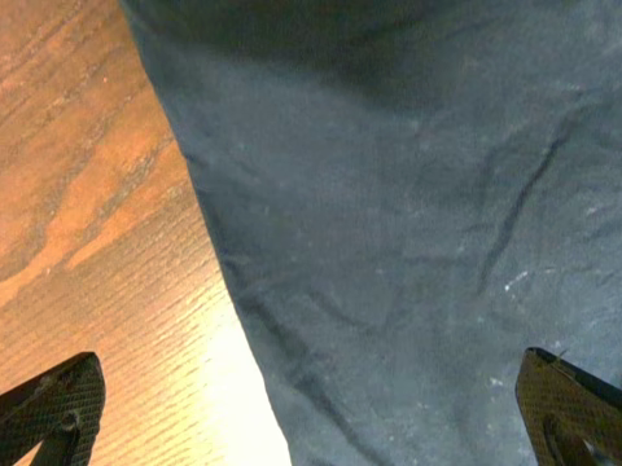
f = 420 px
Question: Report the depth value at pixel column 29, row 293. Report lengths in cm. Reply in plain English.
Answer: The depth of pixel column 29, row 293 is 21.4 cm.

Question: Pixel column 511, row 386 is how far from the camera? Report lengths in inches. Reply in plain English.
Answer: The distance from the camera to pixel column 511, row 386 is 8.0 in.

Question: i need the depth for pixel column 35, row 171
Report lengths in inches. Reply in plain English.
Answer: The distance between the lens and pixel column 35, row 171 is 7.8 in.

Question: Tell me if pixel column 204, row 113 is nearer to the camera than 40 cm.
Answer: Yes

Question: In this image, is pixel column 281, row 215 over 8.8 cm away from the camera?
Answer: Yes

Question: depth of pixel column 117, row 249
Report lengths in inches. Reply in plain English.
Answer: The distance between the lens and pixel column 117, row 249 is 8.1 in.

